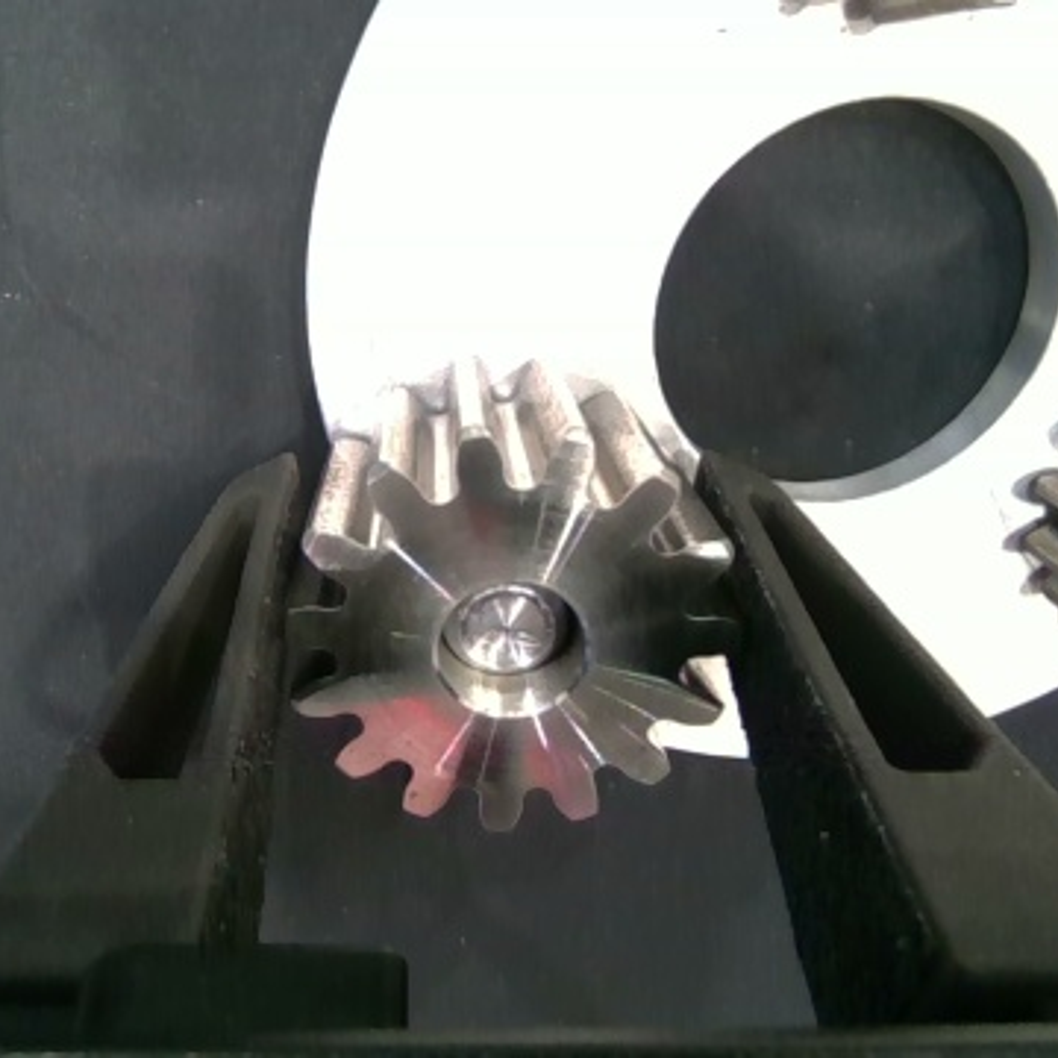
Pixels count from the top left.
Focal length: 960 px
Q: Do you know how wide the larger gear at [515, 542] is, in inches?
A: roughly 1.6 in
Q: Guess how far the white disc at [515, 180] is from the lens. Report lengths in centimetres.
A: roughly 11.3 cm
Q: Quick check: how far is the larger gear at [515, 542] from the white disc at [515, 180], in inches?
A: roughly 1.8 in
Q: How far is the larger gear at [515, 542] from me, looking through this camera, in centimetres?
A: roughly 9.9 cm
